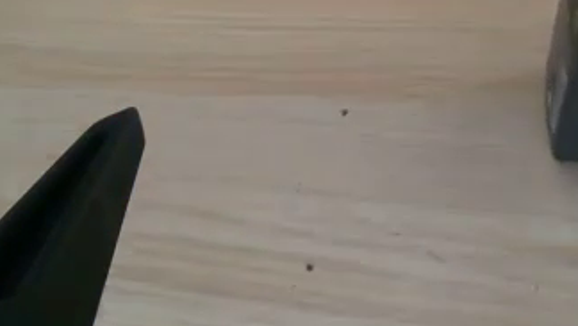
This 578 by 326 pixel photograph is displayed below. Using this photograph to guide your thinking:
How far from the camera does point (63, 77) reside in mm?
350

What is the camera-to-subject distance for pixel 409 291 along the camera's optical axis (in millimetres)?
238

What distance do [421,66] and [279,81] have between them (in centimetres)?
8.1

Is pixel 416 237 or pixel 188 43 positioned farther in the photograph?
pixel 188 43

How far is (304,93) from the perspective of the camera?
0.32m

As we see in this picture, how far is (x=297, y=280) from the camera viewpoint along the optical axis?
9.71 inches

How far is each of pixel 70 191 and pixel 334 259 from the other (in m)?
0.17

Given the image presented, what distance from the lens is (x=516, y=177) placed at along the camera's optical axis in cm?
26.6

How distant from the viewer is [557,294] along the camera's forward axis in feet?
0.75

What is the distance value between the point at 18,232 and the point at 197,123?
229mm

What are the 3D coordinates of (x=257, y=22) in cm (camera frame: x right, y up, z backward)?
(-1.9, 8.9, -36.7)

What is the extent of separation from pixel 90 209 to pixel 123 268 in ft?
0.57

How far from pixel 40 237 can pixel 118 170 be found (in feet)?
0.07

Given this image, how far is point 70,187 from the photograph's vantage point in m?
0.10

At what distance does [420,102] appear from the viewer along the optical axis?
306 millimetres

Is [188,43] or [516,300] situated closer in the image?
[516,300]

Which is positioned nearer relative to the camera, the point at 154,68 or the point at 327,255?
the point at 327,255

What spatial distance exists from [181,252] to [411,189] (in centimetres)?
10.9

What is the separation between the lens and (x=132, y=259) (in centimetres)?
26.2

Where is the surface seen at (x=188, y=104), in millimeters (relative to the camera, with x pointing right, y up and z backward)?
(-54, 32, -324)

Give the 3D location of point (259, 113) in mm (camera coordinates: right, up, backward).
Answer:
(-15, 27, -314)
